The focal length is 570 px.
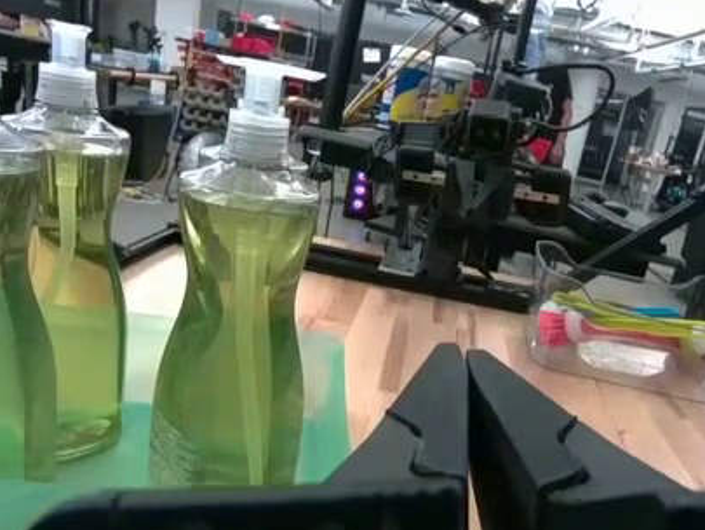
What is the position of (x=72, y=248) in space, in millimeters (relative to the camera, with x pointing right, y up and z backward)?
(-142, 8, -307)

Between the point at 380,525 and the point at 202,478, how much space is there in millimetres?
252

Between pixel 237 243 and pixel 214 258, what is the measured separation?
0.039 feet

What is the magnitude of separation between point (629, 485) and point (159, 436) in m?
0.254

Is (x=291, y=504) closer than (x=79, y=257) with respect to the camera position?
Yes

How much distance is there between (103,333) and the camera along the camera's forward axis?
328 millimetres

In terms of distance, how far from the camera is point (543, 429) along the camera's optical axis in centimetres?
6.9

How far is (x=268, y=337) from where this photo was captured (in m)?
0.259

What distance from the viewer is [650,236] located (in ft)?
2.367

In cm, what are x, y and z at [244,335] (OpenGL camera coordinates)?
(-4.6, -3.1, -25.3)

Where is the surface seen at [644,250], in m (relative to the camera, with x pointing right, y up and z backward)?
(0.401, 0.021, -0.731)

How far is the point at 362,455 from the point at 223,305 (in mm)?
192

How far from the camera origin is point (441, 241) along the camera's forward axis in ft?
2.382

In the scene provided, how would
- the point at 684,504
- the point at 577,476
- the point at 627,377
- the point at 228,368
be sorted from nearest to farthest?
1. the point at 684,504
2. the point at 577,476
3. the point at 228,368
4. the point at 627,377

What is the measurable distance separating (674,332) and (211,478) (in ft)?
1.540

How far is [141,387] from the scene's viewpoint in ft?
1.275

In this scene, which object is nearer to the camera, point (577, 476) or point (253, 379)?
point (577, 476)

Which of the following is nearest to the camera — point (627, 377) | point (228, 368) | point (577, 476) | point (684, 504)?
point (684, 504)

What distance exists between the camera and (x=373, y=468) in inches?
2.44

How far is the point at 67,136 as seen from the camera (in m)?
0.300

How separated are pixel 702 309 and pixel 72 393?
654 mm

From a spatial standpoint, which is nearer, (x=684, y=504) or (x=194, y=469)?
(x=684, y=504)

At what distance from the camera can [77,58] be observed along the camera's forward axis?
0.298 metres
